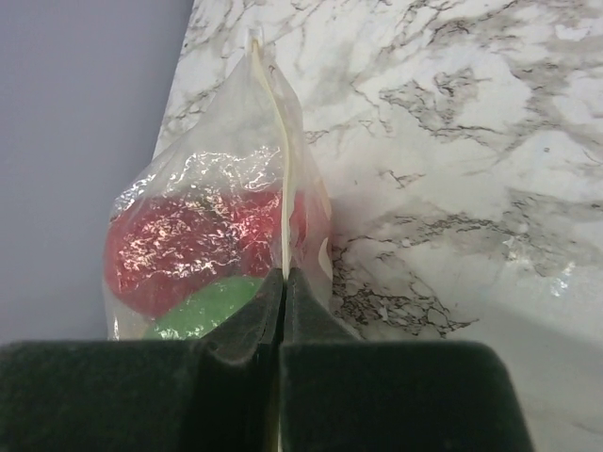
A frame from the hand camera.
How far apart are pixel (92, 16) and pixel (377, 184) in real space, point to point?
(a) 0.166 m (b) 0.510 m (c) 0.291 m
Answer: b
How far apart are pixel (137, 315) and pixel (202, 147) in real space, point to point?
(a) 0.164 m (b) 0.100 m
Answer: b
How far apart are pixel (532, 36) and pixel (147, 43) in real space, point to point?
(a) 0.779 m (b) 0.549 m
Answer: b
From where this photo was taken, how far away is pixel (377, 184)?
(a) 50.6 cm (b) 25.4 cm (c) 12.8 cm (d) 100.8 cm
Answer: b
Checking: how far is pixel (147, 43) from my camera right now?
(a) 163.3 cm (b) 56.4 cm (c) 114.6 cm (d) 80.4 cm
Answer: b
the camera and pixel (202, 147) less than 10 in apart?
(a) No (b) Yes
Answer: b
